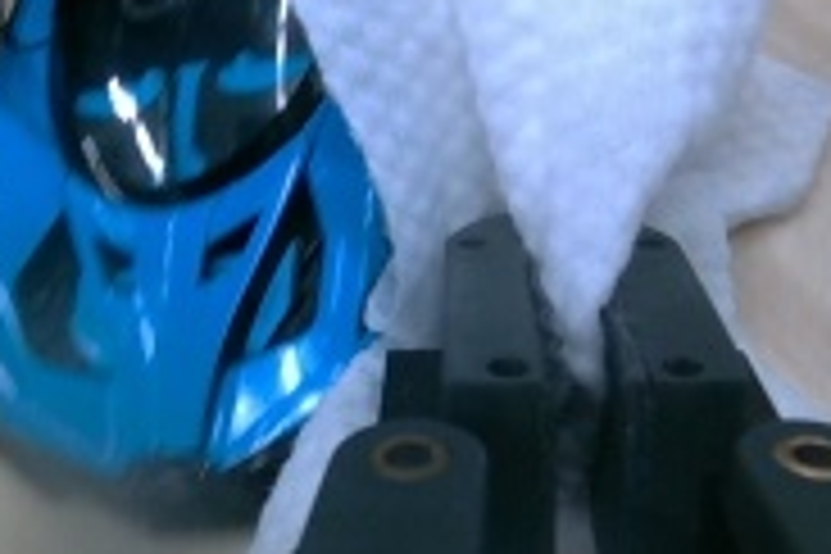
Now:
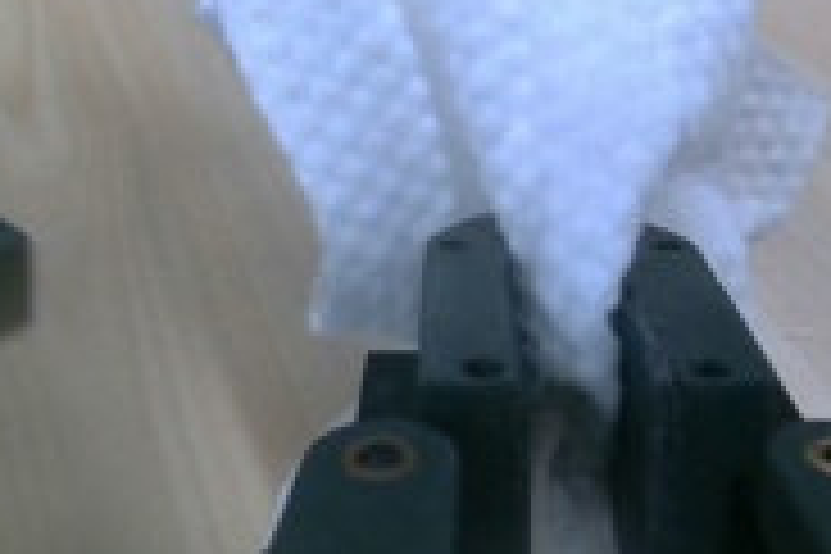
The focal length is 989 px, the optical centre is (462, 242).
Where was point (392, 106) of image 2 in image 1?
moved
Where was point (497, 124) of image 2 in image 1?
moved
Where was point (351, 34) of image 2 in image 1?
moved
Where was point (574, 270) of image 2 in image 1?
moved
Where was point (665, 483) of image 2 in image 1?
on the gripper
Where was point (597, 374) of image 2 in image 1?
moved
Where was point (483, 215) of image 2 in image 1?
moved
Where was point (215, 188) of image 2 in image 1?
out of view
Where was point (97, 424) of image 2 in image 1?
out of view
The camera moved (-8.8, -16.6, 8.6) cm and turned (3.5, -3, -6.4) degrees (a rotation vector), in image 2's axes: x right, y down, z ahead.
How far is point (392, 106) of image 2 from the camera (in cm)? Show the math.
Match in image 1: it moved, so can't triangulate
Estimated depth ≈ 10.0 cm
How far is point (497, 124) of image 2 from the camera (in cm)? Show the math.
Match in image 1: it moved, so can't triangulate
Estimated depth ≈ 9.6 cm
